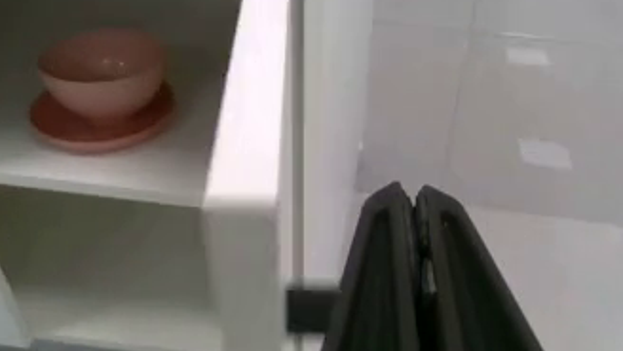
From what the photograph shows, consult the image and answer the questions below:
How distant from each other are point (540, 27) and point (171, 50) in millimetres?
593

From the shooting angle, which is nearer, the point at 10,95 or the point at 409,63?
the point at 10,95

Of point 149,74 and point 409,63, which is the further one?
point 409,63

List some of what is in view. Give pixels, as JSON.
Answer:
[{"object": "open door", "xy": [263, 166]}, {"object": "bowl", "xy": [101, 73]}]

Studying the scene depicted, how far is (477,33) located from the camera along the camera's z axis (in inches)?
41.34

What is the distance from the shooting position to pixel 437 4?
103.0 cm

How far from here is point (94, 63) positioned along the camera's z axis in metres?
0.816

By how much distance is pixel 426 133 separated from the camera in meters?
1.199

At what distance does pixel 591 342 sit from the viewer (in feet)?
3.255

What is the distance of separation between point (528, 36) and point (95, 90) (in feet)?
2.280

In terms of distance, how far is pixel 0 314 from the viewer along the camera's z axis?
84.6 centimetres

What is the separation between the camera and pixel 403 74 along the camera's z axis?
112.5cm

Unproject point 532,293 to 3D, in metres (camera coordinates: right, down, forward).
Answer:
(0.397, 0.211, 1.070)

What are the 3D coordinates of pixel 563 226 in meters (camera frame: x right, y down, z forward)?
(0.504, 0.103, 1.198)

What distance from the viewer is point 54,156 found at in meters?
0.746

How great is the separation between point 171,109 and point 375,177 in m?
0.583

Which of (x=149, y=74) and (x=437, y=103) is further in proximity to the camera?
(x=437, y=103)

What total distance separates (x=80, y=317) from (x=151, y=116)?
0.338m
